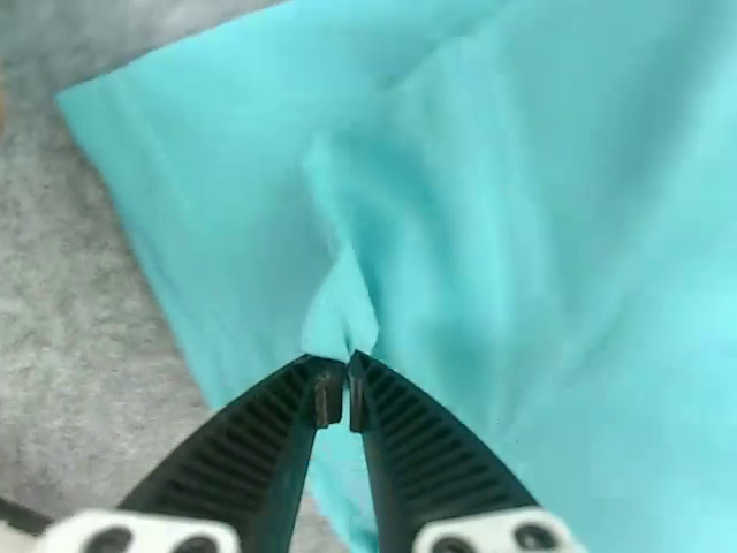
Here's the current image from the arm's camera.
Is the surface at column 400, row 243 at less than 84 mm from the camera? no
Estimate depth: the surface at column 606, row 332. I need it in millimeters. 160 mm
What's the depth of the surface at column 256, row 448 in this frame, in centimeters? 9.4 cm
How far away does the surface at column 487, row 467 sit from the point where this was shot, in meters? 0.090 m
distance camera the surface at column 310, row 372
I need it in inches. 4.7 in
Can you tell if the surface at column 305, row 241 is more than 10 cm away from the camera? yes
